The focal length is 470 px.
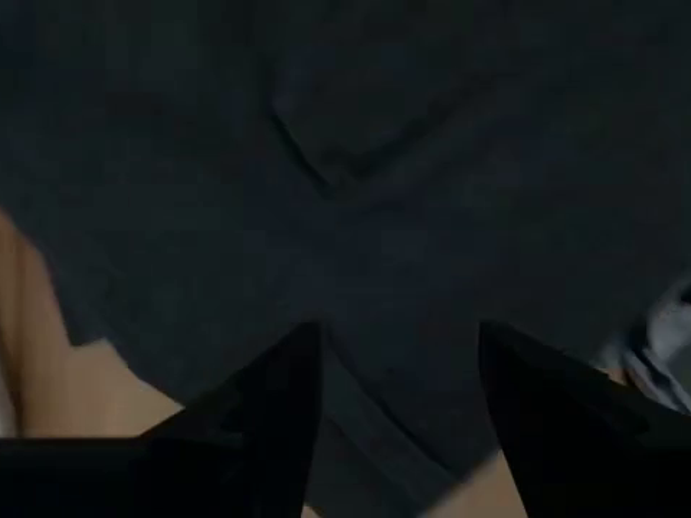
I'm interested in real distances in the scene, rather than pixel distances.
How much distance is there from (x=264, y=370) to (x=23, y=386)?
237 millimetres

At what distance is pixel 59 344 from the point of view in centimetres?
25.2

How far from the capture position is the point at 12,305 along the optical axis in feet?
0.832

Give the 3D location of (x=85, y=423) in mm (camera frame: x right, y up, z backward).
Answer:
(-137, -87, -248)

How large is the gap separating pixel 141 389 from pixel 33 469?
0.790 feet

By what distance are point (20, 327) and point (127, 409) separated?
0.236ft

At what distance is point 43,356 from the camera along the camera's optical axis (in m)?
0.251

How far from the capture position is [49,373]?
250mm

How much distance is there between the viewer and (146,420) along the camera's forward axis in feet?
0.824

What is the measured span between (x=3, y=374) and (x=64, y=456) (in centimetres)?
26.8

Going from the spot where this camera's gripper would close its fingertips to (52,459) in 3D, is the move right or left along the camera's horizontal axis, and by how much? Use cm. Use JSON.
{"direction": "left", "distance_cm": 3.6}

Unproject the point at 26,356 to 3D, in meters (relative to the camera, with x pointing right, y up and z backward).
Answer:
(-0.169, -0.052, -0.251)

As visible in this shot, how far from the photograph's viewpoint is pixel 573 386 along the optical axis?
70 millimetres

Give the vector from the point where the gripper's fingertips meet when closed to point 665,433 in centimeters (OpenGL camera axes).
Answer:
(2.6, -0.2, 5.3)

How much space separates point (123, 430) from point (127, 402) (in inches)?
0.59

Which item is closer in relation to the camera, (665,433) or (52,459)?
(52,459)

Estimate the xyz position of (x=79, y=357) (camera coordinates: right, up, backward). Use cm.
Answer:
(-14.2, -5.3, -25.2)

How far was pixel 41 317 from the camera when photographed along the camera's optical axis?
9.98 inches

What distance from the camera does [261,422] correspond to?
0.062 meters

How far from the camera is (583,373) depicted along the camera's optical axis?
0.075 m
